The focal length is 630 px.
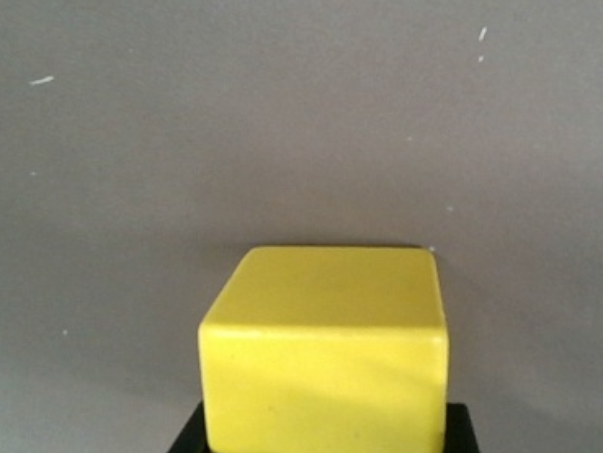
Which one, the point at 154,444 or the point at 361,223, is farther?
the point at 154,444

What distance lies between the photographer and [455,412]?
0.478ft

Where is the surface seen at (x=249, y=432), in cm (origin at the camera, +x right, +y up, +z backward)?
(-1.1, -4.3, -13.6)

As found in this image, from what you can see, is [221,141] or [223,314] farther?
[221,141]

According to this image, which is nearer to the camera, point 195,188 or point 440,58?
point 440,58

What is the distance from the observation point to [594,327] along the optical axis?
0.545 ft

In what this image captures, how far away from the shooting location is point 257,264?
0.163 m

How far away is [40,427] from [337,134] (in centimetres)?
12.9

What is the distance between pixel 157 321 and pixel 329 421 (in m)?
0.072

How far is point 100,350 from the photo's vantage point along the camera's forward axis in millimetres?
192

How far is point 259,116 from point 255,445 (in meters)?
0.079

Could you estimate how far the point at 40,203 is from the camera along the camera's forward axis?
0.181 m

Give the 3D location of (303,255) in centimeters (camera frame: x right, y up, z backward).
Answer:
(0.1, -0.8, -16.7)

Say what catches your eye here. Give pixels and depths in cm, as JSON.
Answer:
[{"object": "block", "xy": [327, 390], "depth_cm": 13.1}]

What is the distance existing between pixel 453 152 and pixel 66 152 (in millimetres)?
102

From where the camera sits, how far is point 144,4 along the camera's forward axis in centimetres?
16.0

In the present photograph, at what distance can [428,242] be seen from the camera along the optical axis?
0.166 metres

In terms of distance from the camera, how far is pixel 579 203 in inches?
6.17
